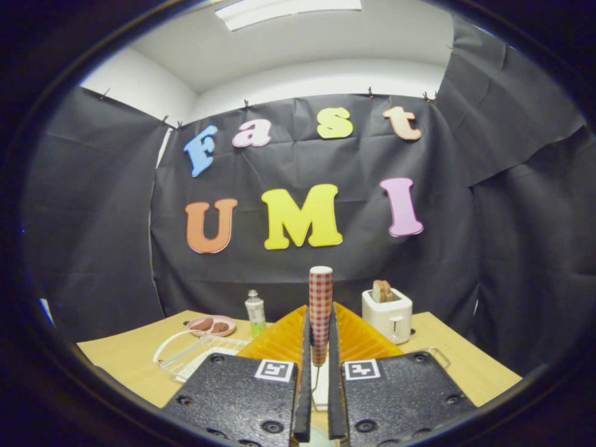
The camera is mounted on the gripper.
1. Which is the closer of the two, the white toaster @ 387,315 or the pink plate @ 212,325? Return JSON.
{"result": "white toaster"}
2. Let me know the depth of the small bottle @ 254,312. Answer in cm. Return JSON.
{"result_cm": 58.3}
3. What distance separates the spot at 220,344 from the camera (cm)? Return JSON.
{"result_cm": 49.8}
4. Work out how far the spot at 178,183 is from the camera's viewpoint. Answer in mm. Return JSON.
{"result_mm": 1005}
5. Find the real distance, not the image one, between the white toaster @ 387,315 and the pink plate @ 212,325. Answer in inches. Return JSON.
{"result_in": 26.3}
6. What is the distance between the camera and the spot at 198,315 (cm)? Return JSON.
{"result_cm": 81.0}
